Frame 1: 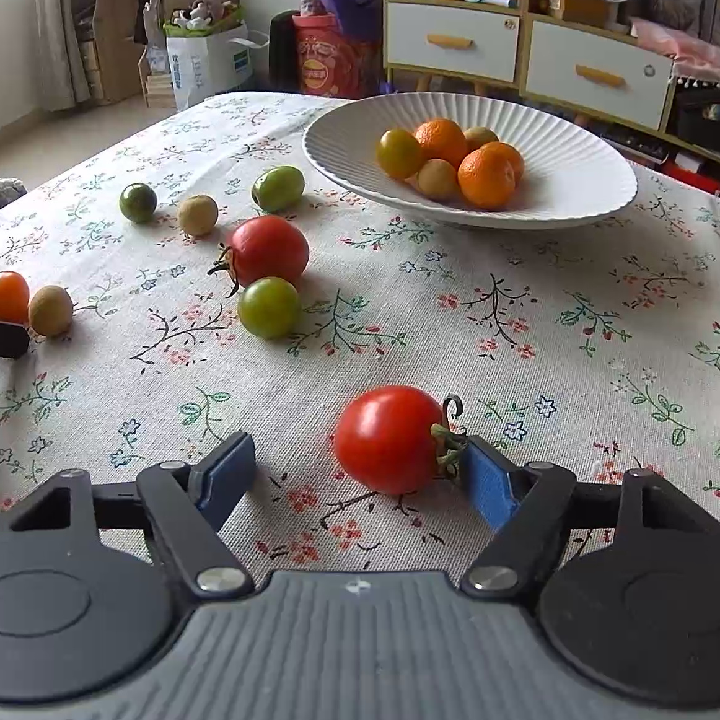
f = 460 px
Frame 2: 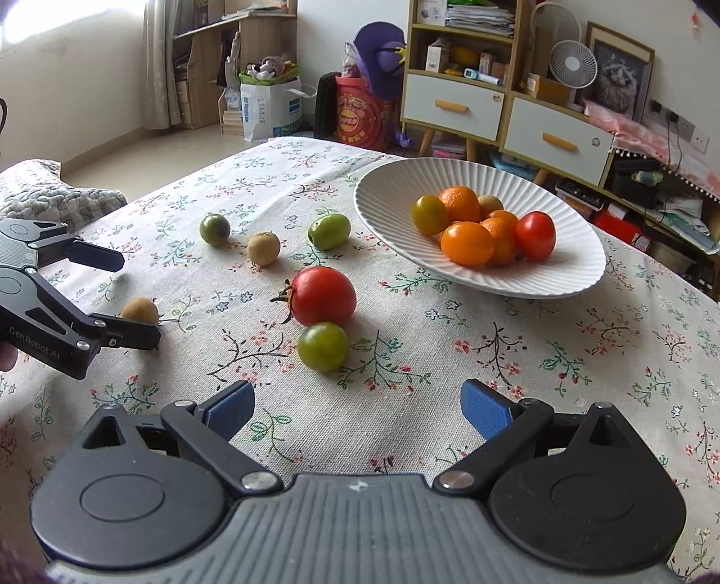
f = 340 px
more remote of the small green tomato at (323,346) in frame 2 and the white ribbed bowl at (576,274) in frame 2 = The white ribbed bowl
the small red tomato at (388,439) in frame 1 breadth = 3.3 cm
